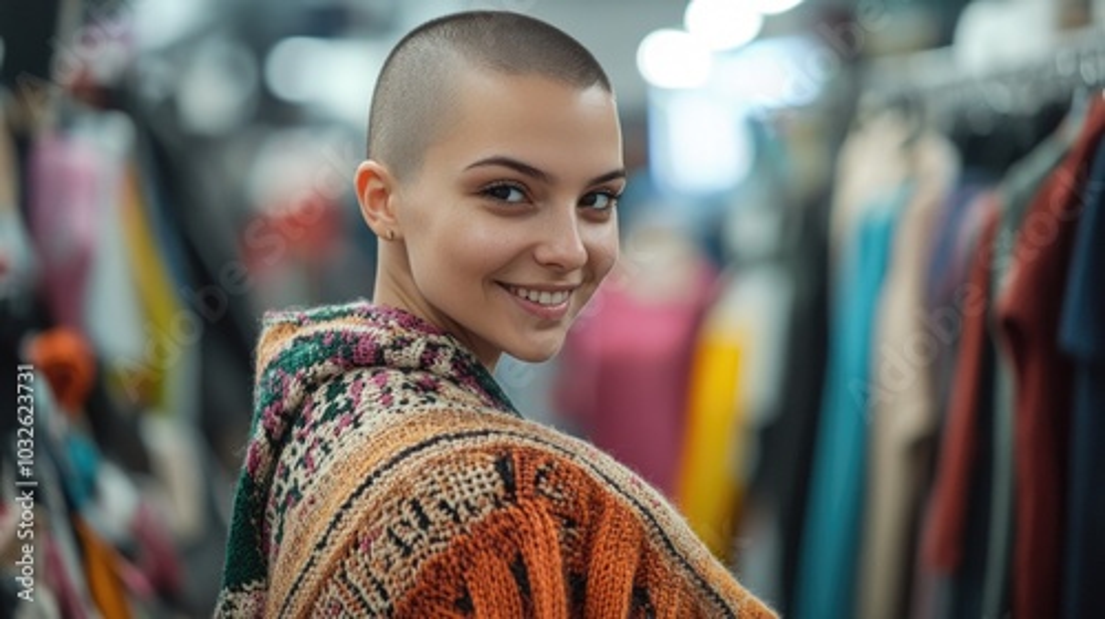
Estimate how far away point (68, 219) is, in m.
1.695
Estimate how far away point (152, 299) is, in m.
1.846
